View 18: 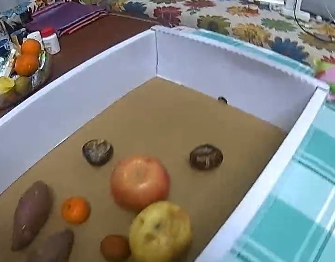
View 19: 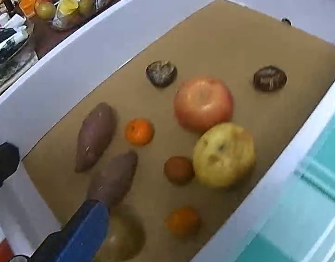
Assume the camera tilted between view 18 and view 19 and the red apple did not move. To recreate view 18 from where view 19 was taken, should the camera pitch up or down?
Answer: Up
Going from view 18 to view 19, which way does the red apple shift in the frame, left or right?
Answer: Right
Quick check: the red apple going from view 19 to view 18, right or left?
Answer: Left
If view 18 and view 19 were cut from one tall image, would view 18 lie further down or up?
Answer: Up
